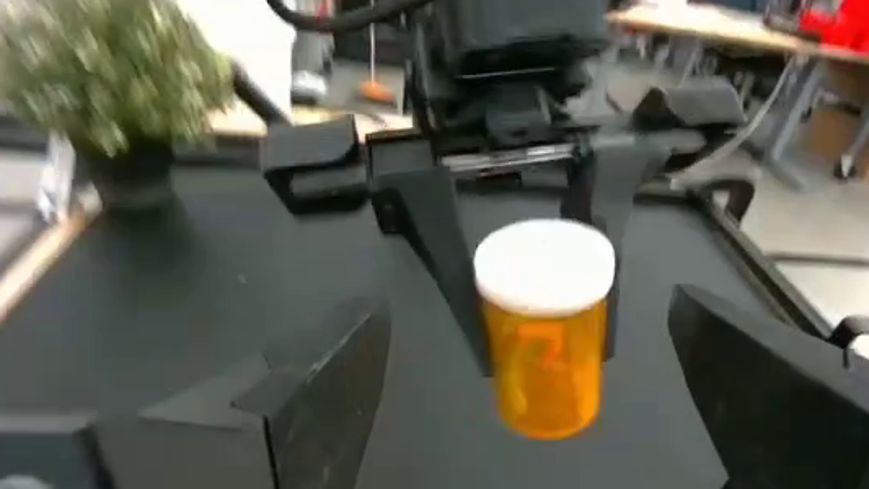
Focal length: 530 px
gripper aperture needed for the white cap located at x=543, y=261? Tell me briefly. The span of the white cap located at x=543, y=261 from edge to edge is 1.6 in.
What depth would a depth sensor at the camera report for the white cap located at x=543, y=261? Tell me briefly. The camera sees the white cap located at x=543, y=261 at a depth of 6.4 in.
